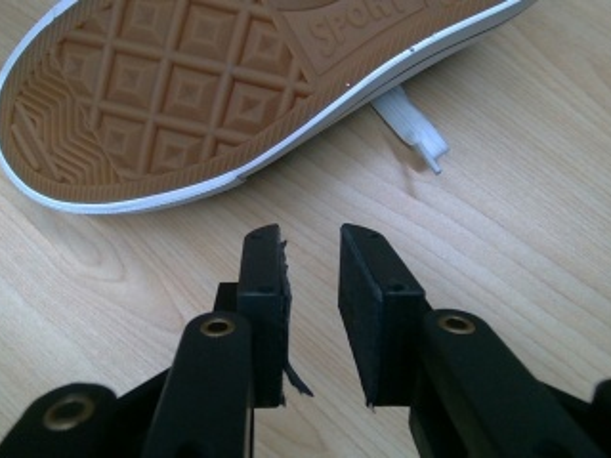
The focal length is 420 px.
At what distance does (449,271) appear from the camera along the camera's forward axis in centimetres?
19.7

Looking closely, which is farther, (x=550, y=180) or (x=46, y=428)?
(x=550, y=180)

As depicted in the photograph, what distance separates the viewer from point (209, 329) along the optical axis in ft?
0.24

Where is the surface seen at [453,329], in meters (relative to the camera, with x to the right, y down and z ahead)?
(0.025, 0.017, 0.073)

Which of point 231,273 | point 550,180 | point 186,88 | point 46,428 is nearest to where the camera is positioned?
point 46,428

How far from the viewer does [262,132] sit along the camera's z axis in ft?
0.51

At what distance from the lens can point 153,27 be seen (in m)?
0.15

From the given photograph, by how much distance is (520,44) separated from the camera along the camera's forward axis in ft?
0.75

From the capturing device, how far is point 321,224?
19.8 cm

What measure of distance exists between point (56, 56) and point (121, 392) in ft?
0.47

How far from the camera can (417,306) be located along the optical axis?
0.08 m

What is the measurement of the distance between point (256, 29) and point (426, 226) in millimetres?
116

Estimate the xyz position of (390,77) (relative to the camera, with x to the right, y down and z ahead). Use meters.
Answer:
(0.033, -0.059, 0.165)

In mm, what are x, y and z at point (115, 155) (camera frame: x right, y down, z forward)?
(-75, -29, 158)

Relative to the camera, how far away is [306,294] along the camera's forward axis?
7.48 inches

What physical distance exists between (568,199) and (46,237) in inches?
9.88

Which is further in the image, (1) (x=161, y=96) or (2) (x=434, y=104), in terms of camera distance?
(2) (x=434, y=104)

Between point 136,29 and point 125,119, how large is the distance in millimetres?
34

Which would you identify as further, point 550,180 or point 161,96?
point 550,180

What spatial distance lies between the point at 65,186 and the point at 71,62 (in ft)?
0.16

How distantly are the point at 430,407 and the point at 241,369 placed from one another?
34 mm

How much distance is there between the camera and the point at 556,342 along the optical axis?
0.635ft

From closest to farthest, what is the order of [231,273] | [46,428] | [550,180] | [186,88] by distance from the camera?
1. [46,428]
2. [186,88]
3. [231,273]
4. [550,180]
